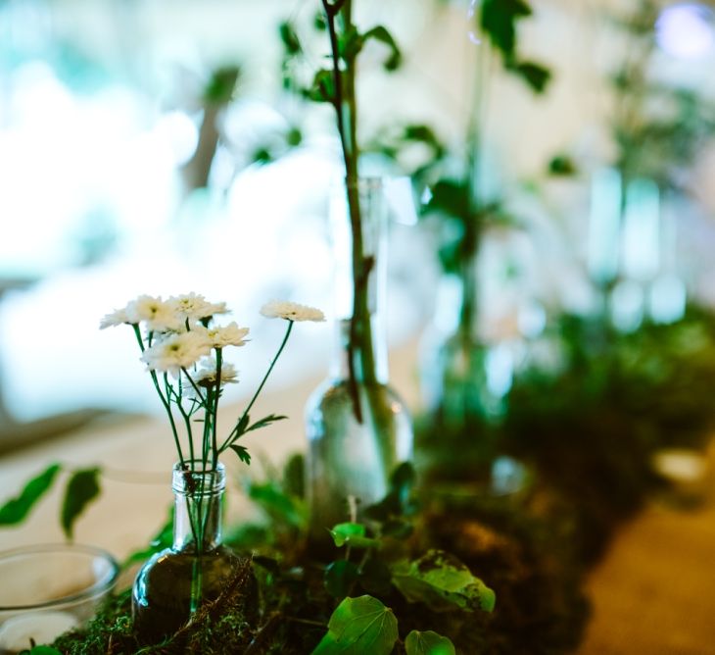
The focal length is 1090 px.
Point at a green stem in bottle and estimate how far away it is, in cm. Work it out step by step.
Pixel: (162, 398)
Endpoints: (134, 323), (184, 465)
Apparent size = √((184 - 134)² + (465 - 323)²) = 151 px
Physical size ≈ 8.1 cm
Distance from the camera = focal length · physical size / apparent size = 1090 · 8.1 / 151 = 58.5 cm
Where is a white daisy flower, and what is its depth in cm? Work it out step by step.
Pixel: (176, 352)
Endpoints: (142, 361), (209, 342)
Apparent size = √((209 - 142)² + (361 - 342)²) = 70 px
Physical size ≈ 3.4 cm
Distance from the camera = focal length · physical size / apparent size = 1090 · 3.4 / 70 = 52.9 cm
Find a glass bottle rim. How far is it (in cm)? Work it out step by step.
Pixel: (198, 478)
Endpoints: (171, 478), (225, 478)
Apparent size = 225 - 171 = 54 px
Physical size ≈ 2.9 cm
Distance from the camera = focal length · physical size / apparent size = 1090 · 2.9 / 54 = 58.5 cm
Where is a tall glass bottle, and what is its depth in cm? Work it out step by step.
Pixel: (356, 376)
Endpoints: (347, 520), (367, 178)
Apparent size = √((367 - 347)² + (520 - 178)²) = 343 px
Physical size ≈ 23.3 cm
Distance from the camera = focal length · physical size / apparent size = 1090 · 23.3 / 343 = 74.0 cm
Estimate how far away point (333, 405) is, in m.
0.742
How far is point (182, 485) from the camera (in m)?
0.576
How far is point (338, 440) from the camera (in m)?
0.739
